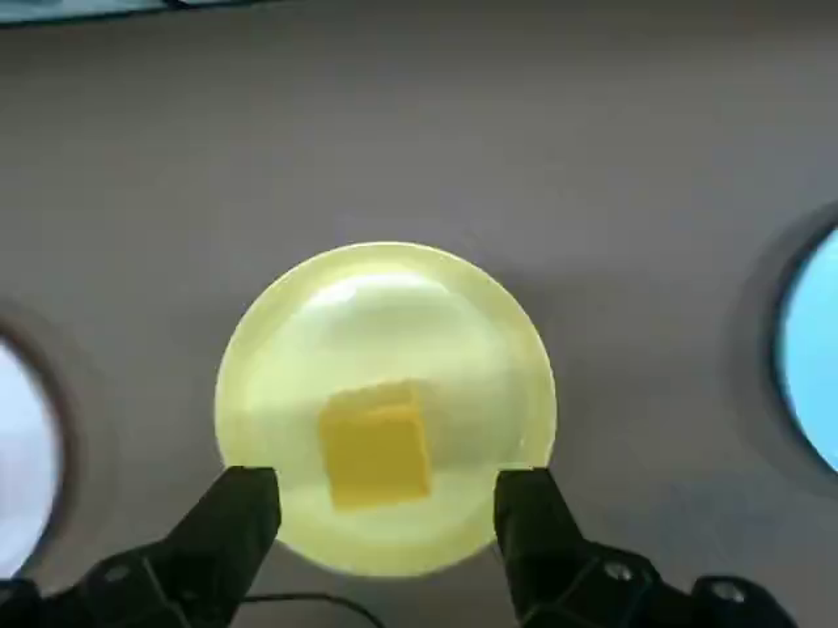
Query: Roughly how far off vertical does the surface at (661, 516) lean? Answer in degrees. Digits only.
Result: 90
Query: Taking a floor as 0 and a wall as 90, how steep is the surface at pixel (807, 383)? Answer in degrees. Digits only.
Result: 14
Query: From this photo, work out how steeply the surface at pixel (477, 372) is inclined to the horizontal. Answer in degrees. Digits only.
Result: 5
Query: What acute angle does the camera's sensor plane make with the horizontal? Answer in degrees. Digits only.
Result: 3
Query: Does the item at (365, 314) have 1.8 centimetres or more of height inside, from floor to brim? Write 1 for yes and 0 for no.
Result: 0
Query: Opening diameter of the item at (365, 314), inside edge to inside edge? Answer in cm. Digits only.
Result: 17.3
